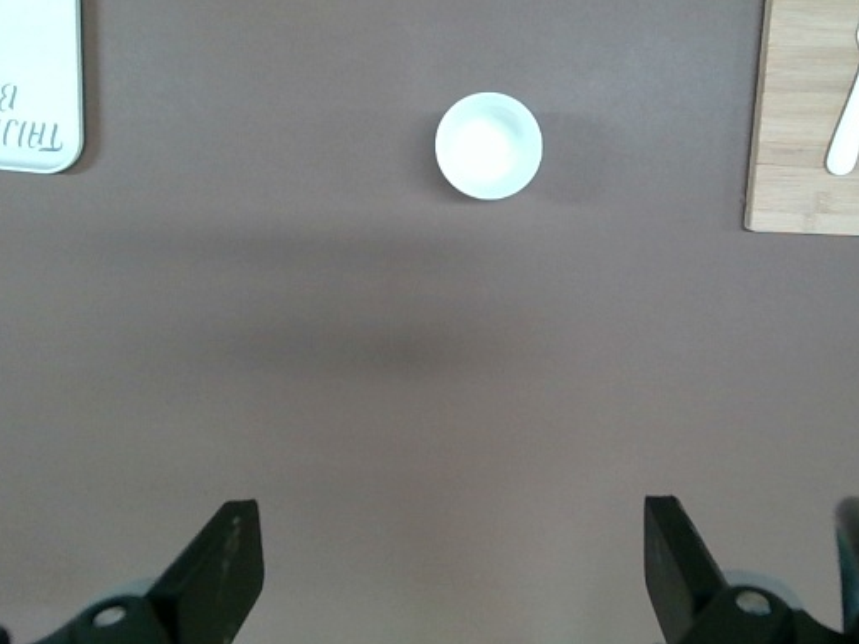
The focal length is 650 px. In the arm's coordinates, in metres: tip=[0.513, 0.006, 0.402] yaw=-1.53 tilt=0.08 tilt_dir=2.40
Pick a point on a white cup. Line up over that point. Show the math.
White cup: at (488, 142)
Where the gripper would land: (503, 258)
Offset right in the image ≈ -0.009 m
Offset up in the image ≈ 0.097 m
Image right, in the arm's axes = (cos(yaw), sin(yaw)) = (cos(-1.53), sin(-1.53)) = (0.041, -0.999)
Image up, in the arm's axes = (-sin(yaw), cos(yaw)) = (0.999, 0.041)
Move = offset right × image right + offset up × image up = -0.009 × (0.041, -0.999) + 0.097 × (0.999, 0.041) = (0.097, 0.013) m
Goal = tip + move = (0.513, 0.006) + (0.097, 0.013) = (0.610, 0.019) m
Distance to move = √(0.097² + 0.013²) = 0.098 m
Lined up before the move (within 0.02 m)? 0.098 ≥ 0.02, so no
